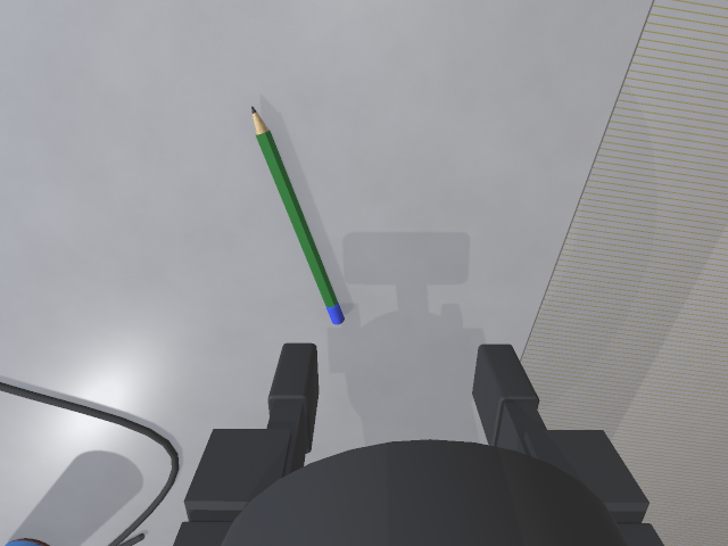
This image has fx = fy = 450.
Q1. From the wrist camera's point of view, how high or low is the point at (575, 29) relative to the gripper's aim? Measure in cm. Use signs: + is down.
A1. -9.7

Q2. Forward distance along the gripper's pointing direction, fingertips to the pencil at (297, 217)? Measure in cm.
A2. 14.9

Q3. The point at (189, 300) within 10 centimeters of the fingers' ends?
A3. No.

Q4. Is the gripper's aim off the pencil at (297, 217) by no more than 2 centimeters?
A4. No.

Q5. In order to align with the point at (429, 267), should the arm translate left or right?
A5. right

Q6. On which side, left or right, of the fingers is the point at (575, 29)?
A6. right

